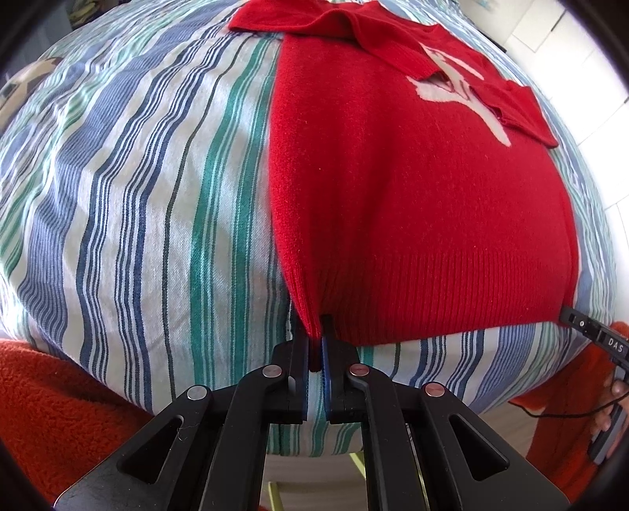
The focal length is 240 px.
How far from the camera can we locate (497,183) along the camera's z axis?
5.09 inches

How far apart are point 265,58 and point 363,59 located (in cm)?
8.3

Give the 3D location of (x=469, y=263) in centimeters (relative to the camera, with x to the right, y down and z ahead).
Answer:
(8.7, 0.1, 11.4)

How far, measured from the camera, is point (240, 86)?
0.127 metres

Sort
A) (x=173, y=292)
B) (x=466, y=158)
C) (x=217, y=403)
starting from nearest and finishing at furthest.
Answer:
(x=217, y=403) → (x=173, y=292) → (x=466, y=158)

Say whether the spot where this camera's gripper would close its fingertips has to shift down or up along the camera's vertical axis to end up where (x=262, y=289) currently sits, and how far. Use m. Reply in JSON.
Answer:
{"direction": "up", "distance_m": 0.023}

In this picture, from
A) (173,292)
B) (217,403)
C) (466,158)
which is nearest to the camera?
(217,403)

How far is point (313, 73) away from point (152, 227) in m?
0.140

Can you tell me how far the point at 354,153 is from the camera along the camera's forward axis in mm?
113

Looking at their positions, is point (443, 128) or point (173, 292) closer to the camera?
point (173, 292)

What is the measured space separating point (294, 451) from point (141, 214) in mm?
165

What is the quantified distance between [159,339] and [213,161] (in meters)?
0.092

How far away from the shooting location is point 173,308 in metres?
0.097

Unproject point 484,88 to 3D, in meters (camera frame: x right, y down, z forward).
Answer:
(0.223, -0.224, 0.191)

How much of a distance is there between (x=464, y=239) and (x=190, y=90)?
7.83 inches

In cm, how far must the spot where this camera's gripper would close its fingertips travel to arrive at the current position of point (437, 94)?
21.0

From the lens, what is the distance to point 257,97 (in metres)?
0.126

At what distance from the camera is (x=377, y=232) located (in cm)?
11.2

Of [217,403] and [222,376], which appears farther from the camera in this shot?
[222,376]

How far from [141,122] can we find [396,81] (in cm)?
19.0

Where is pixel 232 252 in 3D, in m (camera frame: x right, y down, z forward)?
(-0.035, -0.004, 0.103)

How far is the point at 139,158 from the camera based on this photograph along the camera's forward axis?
102mm

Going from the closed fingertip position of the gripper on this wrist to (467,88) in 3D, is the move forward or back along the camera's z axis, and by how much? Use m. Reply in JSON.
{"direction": "forward", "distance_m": 0.046}

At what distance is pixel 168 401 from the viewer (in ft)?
0.329

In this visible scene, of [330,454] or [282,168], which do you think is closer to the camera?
[282,168]

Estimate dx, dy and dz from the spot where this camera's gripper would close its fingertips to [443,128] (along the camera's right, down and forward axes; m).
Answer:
(0.094, -0.129, 0.004)

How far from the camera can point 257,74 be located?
0.134 m
